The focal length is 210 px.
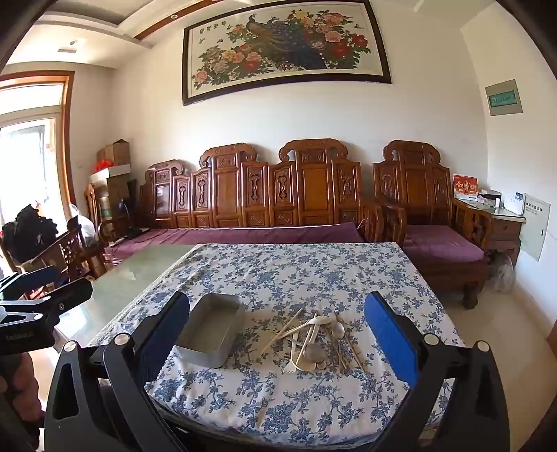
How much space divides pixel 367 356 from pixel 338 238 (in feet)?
3.175

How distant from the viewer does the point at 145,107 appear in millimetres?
1671

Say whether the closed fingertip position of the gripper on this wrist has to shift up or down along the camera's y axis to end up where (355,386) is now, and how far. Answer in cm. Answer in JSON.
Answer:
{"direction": "down", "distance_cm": 25.3}

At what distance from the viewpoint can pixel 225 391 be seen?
1.074 feet

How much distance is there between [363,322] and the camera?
0.479m

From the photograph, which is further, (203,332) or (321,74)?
(321,74)

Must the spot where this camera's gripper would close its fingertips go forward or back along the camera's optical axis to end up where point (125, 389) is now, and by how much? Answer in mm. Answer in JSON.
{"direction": "back", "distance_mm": 89}

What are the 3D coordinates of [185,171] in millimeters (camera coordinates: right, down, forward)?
(-854, -592, 1819)

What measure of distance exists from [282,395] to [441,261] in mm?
1055

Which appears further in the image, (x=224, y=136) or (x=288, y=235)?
(x=224, y=136)

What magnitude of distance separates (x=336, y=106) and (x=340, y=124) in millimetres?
149

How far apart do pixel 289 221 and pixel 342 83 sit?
1.208 m

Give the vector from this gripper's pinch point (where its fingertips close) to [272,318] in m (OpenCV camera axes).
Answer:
(-0.014, 0.185, 0.409)

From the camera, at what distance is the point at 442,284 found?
0.916m

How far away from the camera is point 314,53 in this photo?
125.2cm

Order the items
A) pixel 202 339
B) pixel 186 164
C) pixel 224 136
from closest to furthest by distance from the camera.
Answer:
pixel 202 339
pixel 224 136
pixel 186 164

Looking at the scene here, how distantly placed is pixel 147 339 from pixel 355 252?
34.56 inches

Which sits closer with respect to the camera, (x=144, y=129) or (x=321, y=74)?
(x=321, y=74)

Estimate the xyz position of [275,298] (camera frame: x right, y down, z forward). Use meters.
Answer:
(-0.005, 0.189, 0.623)

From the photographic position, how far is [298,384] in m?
0.340

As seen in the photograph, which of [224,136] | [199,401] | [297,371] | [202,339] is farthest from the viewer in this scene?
[224,136]

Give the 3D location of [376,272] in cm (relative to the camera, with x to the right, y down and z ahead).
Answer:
(35.3, 13.2, 69.7)

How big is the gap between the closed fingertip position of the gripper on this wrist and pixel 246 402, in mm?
331

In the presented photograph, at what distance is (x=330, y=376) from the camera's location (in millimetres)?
348

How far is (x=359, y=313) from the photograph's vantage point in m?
0.513

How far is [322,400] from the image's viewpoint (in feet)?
0.977

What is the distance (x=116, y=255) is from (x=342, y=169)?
6.398 feet
